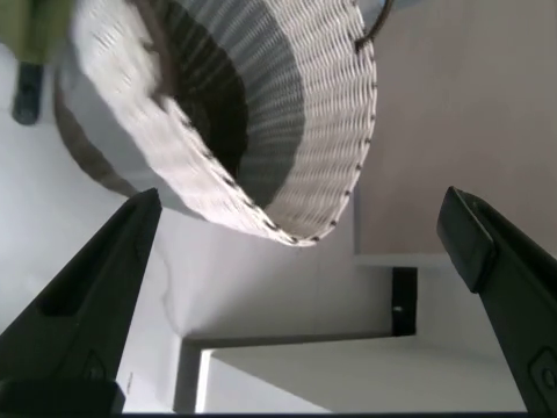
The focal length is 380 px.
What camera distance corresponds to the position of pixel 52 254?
655 mm

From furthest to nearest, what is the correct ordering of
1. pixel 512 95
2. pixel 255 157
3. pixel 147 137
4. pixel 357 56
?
pixel 512 95
pixel 255 157
pixel 357 56
pixel 147 137

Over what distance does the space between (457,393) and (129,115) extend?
2.157ft

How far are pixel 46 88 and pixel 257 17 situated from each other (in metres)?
0.390

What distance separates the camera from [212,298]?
2.813 feet

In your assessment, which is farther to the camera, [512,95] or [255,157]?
[512,95]

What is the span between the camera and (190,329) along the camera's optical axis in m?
0.816

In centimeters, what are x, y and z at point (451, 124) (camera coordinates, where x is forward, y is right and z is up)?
(102.0, 46.9, 22.9)

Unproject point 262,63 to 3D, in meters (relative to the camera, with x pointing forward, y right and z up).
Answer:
(0.669, -0.029, 0.261)

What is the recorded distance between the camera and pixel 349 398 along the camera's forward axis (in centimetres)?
54.3

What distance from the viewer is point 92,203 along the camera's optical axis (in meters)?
0.704

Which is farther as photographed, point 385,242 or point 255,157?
point 385,242

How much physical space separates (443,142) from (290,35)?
0.622m

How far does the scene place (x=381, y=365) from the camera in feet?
2.515

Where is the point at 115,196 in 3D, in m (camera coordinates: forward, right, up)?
(0.726, -0.320, 0.025)

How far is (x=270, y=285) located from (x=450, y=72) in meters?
0.757

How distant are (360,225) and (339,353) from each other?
0.470 meters

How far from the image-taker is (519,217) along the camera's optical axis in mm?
884

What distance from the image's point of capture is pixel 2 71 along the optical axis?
62.2cm

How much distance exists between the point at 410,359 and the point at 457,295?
0.344 meters

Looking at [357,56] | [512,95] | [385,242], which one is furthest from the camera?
[385,242]

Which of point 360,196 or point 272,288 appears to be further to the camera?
point 360,196

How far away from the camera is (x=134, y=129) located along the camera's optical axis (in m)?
0.426
